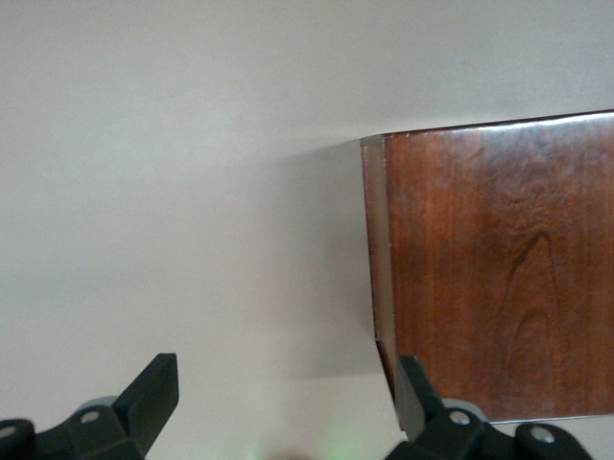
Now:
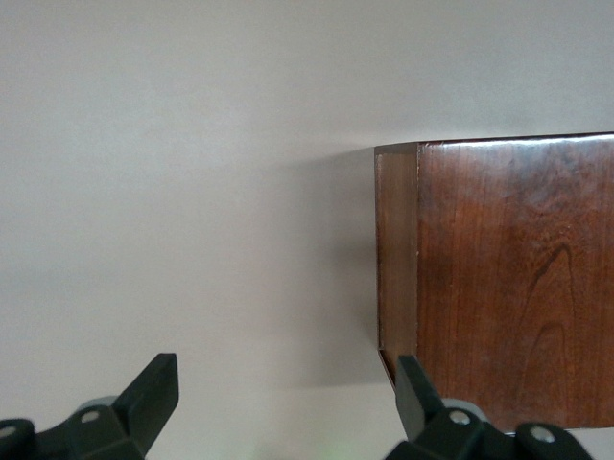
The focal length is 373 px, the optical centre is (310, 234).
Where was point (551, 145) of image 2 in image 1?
[522, 129]
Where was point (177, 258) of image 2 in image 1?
[174, 256]
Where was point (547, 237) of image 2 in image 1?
[523, 224]
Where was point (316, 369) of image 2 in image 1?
[314, 360]
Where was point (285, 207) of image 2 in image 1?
[275, 203]
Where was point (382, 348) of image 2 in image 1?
[378, 339]
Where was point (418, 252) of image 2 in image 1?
[391, 244]
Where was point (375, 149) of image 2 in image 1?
[360, 141]
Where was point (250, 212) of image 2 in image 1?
[241, 209]
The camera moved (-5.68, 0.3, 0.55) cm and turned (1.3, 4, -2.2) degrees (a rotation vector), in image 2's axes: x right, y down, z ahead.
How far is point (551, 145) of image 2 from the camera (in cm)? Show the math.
In image 1: (522, 129)
Lens distortion: small
Without the rotation = (522, 129) rotated by (-1.3, -4, 2.2) degrees = (491, 149)
Shift in x = 491 − 551 = -60 px
Pixels from centre = 491 − 310 = 181 px
Depth = (focal length × move right − pixels from centre × move ahead) ÷ shift = (373 × (-5.68) − 181 × 0.55) ÷ (-60) = (-2118.64 − 99.55) ÷ (-60) = -2218.19 ÷ (-60) = 37.0 cm
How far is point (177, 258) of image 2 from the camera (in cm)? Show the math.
In image 1: (174, 256)
Lens distortion: small
Without the rotation = (174, 256) rotated by (-1.3, -4, 2.2) degrees = (143, 259)
Shift in x = 143 − 177 = -34 px
Pixels from centre = 143 − 310 = -167 px
Depth = (focal length × move right − pixels from centre × move ahead) ÷ shift = (373 × (-5.68) − (-167) × 0.55) ÷ (-34) = (-2118.64 − (-91.85)) ÷ (-34) = -2026.79 ÷ (-34) = 59.6 cm
